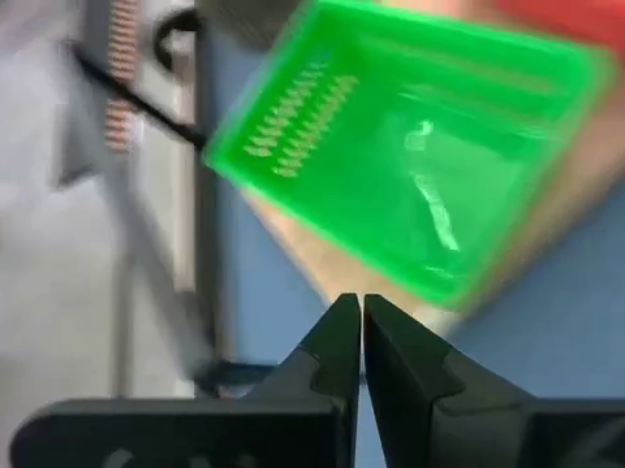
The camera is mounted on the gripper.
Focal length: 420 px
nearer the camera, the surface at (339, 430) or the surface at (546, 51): the surface at (339, 430)
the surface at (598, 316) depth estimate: 212 mm
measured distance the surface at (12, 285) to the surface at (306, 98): 2196 mm
